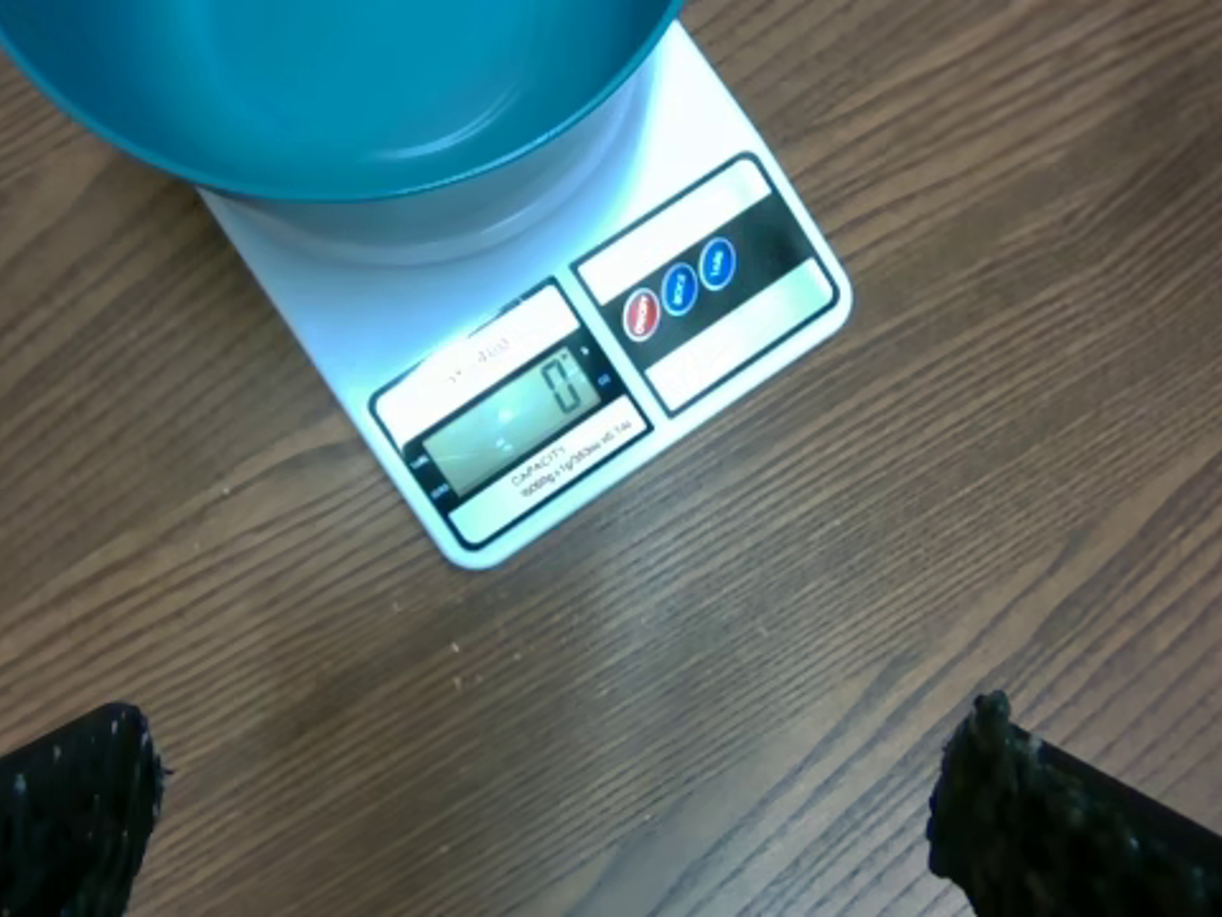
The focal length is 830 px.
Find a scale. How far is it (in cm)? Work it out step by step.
Pixel: (540, 309)
Edges: (334, 389), (742, 115)
Span in pixels = √((742 − 334)² + (389 − 115)²) = 491 px
True span ≈ 15.0 cm
Depth = focal length × true span ÷ span in pixels = 830 × 15.0 ÷ 491 = 25.4 cm
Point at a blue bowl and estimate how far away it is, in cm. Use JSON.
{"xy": [291, 100], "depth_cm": 23.1}
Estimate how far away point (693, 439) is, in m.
0.269
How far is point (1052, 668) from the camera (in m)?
0.270
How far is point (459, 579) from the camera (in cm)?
26.2
